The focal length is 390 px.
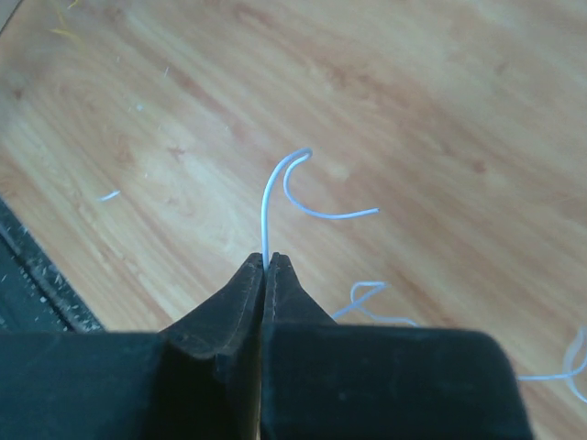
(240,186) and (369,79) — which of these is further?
(240,186)

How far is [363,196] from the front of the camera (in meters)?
0.355

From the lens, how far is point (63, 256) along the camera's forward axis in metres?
0.454

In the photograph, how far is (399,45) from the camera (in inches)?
13.99

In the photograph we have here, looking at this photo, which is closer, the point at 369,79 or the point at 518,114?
the point at 518,114

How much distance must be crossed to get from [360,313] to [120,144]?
1.051 ft

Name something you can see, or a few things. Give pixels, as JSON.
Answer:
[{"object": "single white cable", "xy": [264, 215]}]

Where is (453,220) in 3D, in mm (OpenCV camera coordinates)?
(133, 0, 332)

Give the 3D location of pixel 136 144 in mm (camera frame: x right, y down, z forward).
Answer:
(-177, -85, 434)

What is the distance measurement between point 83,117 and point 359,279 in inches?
14.68

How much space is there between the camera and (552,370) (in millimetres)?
304

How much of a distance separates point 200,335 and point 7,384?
45 millimetres

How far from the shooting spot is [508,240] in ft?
1.046

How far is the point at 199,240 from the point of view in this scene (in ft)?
1.318

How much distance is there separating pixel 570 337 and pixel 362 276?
0.161 meters

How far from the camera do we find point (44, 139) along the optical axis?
477mm

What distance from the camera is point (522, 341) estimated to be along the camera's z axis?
311 mm

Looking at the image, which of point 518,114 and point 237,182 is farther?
point 237,182
